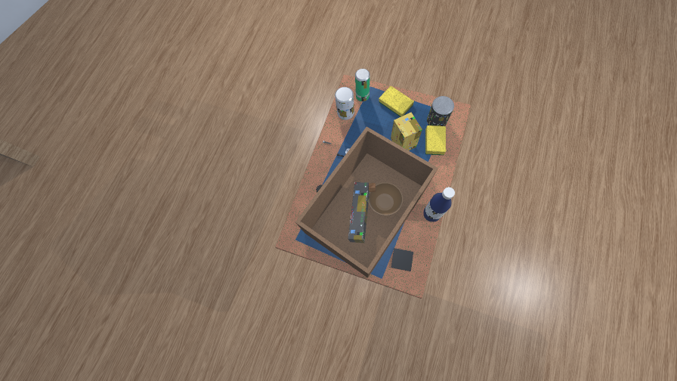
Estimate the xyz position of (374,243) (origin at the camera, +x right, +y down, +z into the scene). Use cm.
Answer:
(12.1, 17.6, 108.3)

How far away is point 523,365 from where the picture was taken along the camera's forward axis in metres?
1.619

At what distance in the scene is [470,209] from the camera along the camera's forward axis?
6.196 feet

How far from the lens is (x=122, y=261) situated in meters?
1.943

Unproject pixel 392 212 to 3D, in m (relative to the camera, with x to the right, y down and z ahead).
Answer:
(0.181, 0.075, 1.083)

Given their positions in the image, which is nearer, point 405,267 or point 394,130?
point 405,267

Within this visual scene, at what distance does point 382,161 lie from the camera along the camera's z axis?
1164 millimetres

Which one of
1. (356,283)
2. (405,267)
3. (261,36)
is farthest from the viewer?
(261,36)

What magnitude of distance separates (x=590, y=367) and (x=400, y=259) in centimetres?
134.0

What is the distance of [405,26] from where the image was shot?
2.352 meters

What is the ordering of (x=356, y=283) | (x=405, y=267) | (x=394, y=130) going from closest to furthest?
(x=405, y=267)
(x=394, y=130)
(x=356, y=283)

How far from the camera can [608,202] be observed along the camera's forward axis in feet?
6.047

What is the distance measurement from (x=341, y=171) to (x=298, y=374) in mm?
1229

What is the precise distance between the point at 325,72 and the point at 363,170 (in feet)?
4.441

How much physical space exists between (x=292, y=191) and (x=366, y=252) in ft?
3.366

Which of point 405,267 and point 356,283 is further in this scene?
point 356,283

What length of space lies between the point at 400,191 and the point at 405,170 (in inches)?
3.13

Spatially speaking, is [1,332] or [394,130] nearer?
[394,130]

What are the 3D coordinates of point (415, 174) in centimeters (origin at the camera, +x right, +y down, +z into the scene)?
(26.0, -5.4, 108.2)

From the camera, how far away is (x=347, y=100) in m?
1.131

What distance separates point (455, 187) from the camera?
6.361 ft

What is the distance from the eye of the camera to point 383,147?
1060 millimetres

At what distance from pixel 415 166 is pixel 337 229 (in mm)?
336
